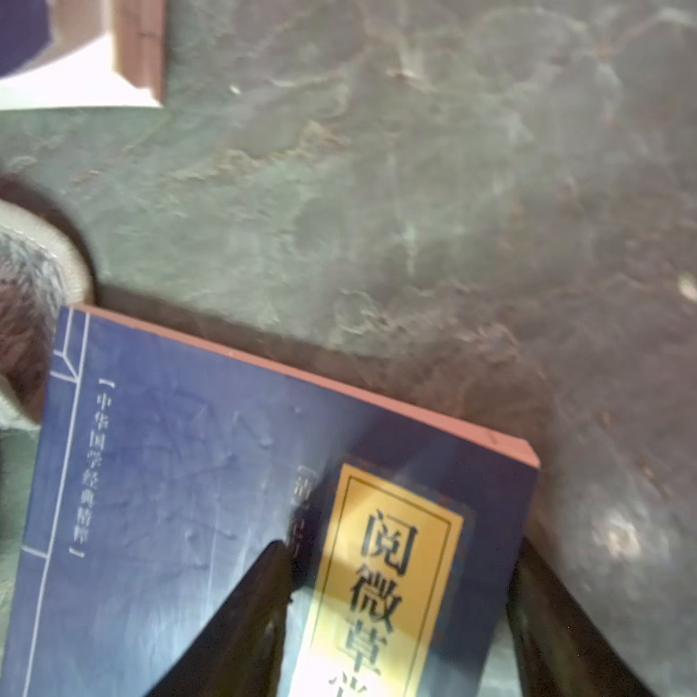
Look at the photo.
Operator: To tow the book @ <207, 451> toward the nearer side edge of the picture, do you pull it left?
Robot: yes
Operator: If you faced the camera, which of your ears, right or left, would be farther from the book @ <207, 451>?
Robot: left
